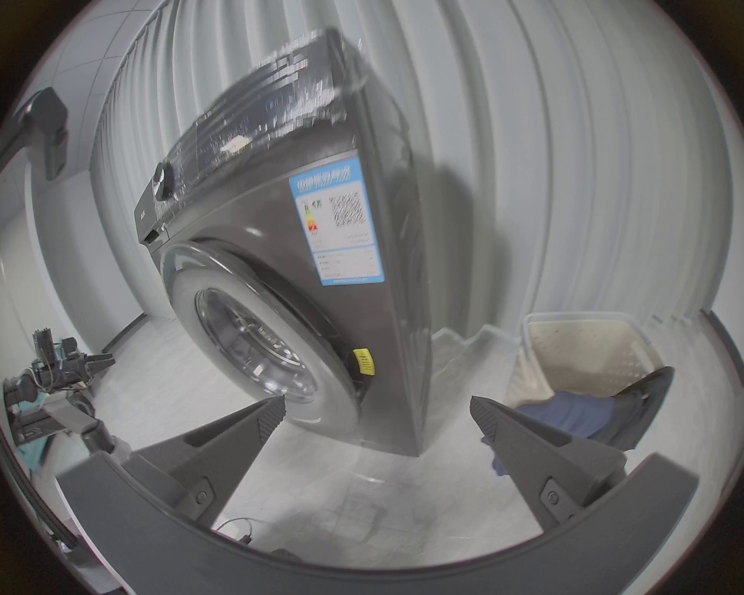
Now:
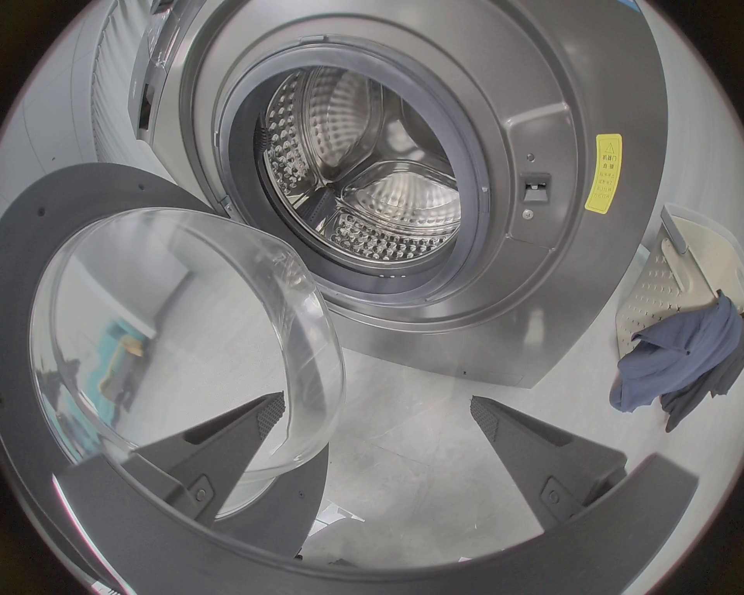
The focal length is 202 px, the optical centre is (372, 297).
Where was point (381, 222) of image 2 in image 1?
hidden
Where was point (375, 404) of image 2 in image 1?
[299, 465]
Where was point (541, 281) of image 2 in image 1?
[365, 397]
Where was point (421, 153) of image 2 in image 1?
hidden
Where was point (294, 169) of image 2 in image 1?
hidden
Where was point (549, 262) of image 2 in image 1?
[364, 390]
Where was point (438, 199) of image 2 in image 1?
hidden
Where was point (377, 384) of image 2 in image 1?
[302, 449]
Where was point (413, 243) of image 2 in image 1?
hidden
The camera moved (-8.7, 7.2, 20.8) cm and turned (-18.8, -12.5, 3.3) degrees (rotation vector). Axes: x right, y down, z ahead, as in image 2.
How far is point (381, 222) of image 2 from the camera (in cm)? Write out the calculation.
Same point in image 1: hidden, so can't triangulate
Depth ≈ 47.2 cm
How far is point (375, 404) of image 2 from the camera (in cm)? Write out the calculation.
Same point in image 1: (299, 465)
Lens distortion: too large to triangulate
Depth ≈ 51.1 cm
